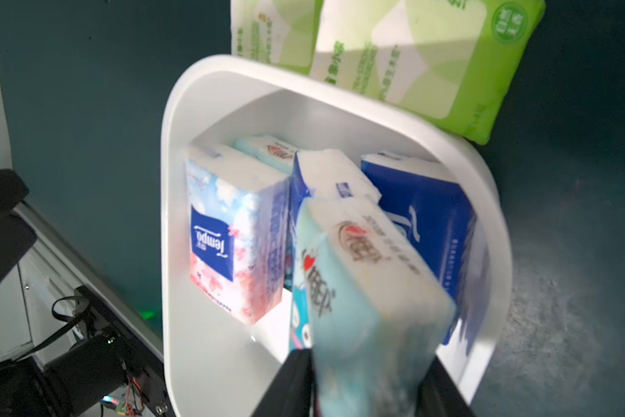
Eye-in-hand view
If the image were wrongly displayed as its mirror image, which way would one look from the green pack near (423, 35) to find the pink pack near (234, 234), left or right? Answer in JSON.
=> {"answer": "right"}
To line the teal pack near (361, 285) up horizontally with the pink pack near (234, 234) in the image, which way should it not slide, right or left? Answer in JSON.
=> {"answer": "right"}
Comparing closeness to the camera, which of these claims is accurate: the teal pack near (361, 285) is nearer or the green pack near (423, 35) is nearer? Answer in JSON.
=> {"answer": "the teal pack is nearer"}
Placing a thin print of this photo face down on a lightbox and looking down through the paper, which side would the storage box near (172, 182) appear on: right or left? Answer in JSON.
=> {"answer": "right"}
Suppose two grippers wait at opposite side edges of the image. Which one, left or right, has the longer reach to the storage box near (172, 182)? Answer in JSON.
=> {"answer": "right"}
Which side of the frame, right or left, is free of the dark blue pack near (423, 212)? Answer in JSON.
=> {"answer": "left"}
